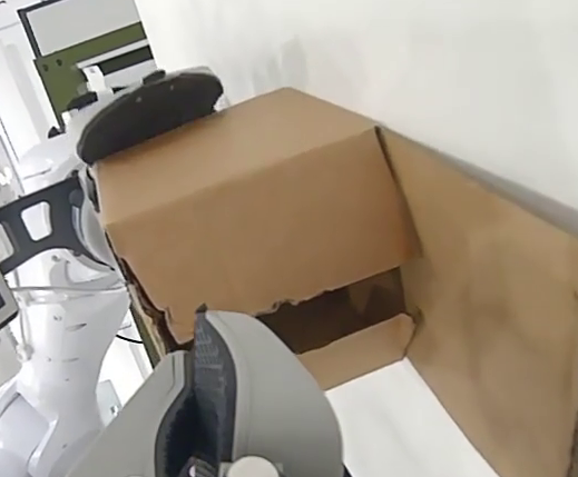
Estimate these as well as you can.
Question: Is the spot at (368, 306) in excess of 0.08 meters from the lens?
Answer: Yep.

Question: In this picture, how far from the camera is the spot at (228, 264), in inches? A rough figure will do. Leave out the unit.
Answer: 6

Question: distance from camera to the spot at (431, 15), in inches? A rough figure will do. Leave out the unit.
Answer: 4

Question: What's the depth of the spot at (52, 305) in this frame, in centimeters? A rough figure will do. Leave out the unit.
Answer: 40

